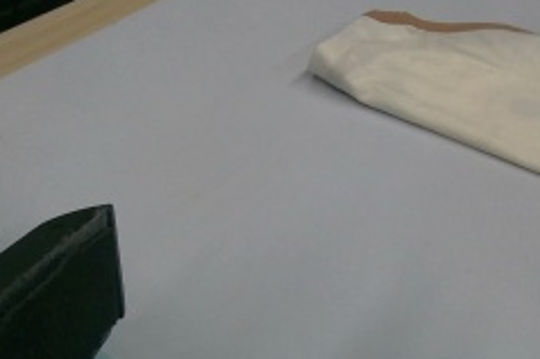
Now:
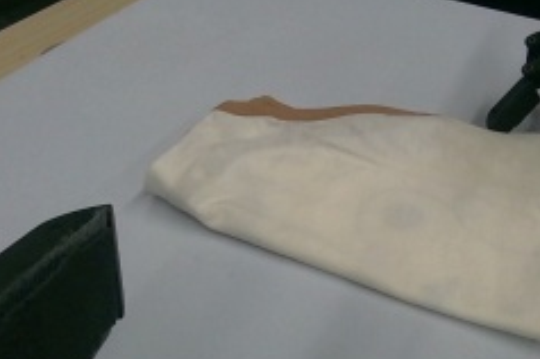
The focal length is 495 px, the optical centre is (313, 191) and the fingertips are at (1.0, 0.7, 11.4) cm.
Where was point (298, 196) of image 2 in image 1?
[435, 86]
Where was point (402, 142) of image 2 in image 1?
[528, 53]
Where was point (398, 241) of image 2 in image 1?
[523, 126]
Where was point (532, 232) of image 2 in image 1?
out of view
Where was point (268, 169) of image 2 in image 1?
[409, 64]
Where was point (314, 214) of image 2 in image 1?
[449, 99]
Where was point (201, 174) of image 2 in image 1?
[355, 59]
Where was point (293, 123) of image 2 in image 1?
[430, 33]
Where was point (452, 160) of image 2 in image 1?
out of view
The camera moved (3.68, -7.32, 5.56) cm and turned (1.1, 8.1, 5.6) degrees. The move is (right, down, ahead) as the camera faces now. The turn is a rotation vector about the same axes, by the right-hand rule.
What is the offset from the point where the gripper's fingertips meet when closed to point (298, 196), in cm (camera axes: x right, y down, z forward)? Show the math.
Same point in image 1: (435, 86)
Lens distortion: small
With the camera's turn undone = (435, 86) rotated by (-1.1, -8.1, -5.6) degrees = (353, 90)
Disparity in y = 90 - 196 = -106 px
Pixels from centre = 90 - 191 = -101 px
Depth = (focal length × move down - pixels from centre × move ahead) / disparity = (495 × (-7.32) - (-101) × 5.56) / (-106) = (-3623.4 - (-561.56)) / (-106) = -3061.84 / (-106) = 28.9 cm
Right of the camera = (x - centre x) × depth / focal length = (298 - 313) × 28.9 / 495 = -0.9 cm
Down from the camera = (y - centre y) × depth / focal length = (196 - 191) × 28.9 / 495 = 0.3 cm
Offset = (right, down, depth) - fingertips = (-0.9, 0.3, 28.9) - (1.0, 0.7, 11.4) = (-1.9, -0.4, 17.5) cm
Would the fingertips close on that exact spot? no
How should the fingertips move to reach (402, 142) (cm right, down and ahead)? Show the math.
Same point in image 1: (528, 53)
Lens distortion: small
With the camera's turn undone = (528, 53) rotated by (-1.1, -8.1, -5.6) degrees = (435, 53)
Disparity in y = 53 - 142 = -89 px
Pixels from centre = 53 - 191 = -138 px
Depth = (focal length × move down - pixels from centre × move ahead) / disparity = (495 × (-7.32) - (-138) × 5.56) / (-89) = (-3623.4 - (-767.28)) / (-89) = -2856.12 / (-89) = 32.1 cm
Right of the camera = (x - centre x) × depth / focal length = (402 - 313) × 32.1 / 495 = 5.8 cm
Down from the camera = (y - centre y) × depth / focal length = (142 - 191) × 32.1 / 495 = -3.2 cm
Offset = (right, down, depth) - fingertips = (5.8, -3.2, 32.1) - (1.0, 0.7, 11.4) = (4.8, -3.9, 20.7) cm
Would the fingertips close on that exact spot? no
